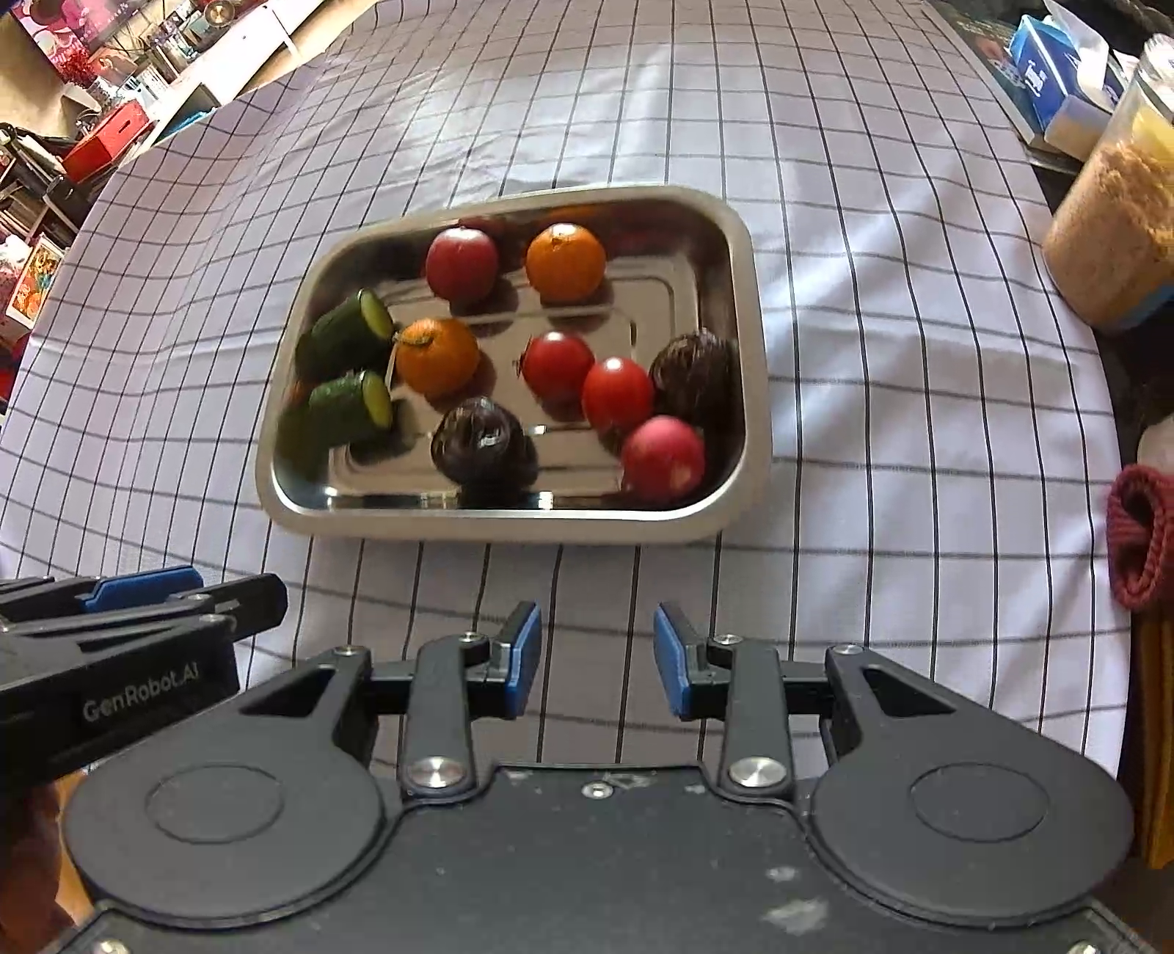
[request] Set down on a tray, which would leave more free space on it, the tray at pixel (679, 246) or the small round red tomato at pixel (556, 362)?
[reply] the small round red tomato
[request] Should the robot plan a wider path for the dull red round fruit at pixel (662, 459) than for the tray at pixel (679, 246)?
[reply] no
